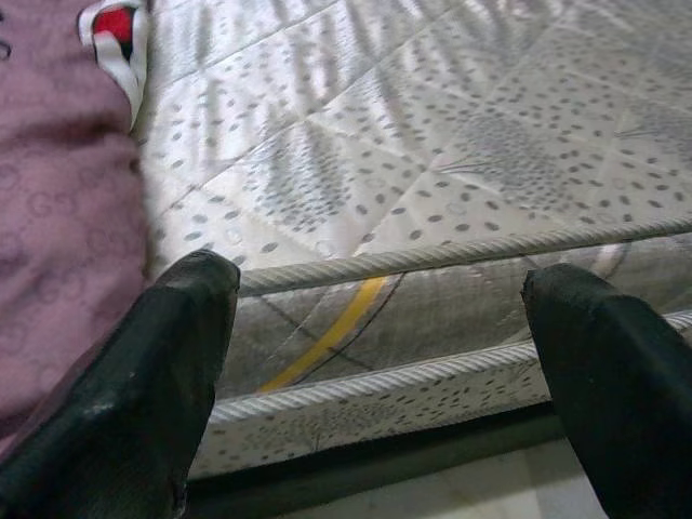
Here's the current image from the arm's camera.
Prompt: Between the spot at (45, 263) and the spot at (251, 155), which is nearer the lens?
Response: the spot at (45, 263)

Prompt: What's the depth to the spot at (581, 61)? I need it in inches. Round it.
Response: about 16 in

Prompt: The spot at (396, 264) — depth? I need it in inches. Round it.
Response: about 9 in

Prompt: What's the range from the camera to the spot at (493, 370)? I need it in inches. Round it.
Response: about 11 in

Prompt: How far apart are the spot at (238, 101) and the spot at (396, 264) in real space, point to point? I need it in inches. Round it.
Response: about 7 in

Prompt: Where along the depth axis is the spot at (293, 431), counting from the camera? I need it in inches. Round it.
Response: about 12 in

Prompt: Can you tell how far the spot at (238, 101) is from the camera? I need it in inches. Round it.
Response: about 12 in

